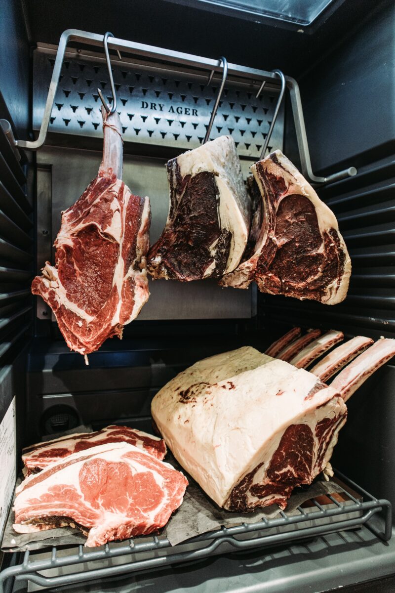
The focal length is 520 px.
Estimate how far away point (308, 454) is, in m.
0.731
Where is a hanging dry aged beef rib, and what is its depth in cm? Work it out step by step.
Position in the image: (98, 255)
Endpoints: (83, 353), (116, 113)
Size in pixels = √((116 − 83)² + (353 − 113)²) = 242 px
Physical size ≈ 35.3 cm
Distance from the camera = focal length × physical size / size in pixels = 520 × 35.3 / 242 = 75.9 cm
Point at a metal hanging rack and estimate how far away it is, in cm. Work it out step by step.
Position in the image: (183, 62)
Endpoints: (56, 60), (354, 169)
Size in pixels = √((354 − 56)² + (169 − 60)²) = 317 px
Physical size ≈ 49.3 cm
Distance from the camera = focal length × physical size / size in pixels = 520 × 49.3 / 317 = 80.9 cm
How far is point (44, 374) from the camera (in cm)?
83.5
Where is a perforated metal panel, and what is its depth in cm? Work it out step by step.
Position in the image: (154, 104)
Endpoints: (35, 85), (282, 124)
Size in pixels = √((282 − 35)² + (124 − 85)²) = 250 px
Physical size ≈ 43.8 cm
Distance from the camera = focal length × physical size / size in pixels = 520 × 43.8 / 250 = 91.1 cm
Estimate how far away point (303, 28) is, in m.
0.863
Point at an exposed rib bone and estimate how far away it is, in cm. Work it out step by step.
Position in the image: (340, 357)
Endpoints: (313, 374), (369, 337)
Size in pixels = √((369 − 313)² + (374 − 337)²) = 67 px
Physical size ≈ 10.0 cm
Distance from the camera = focal length × physical size / size in pixels = 520 × 10.0 / 67 = 77.6 cm
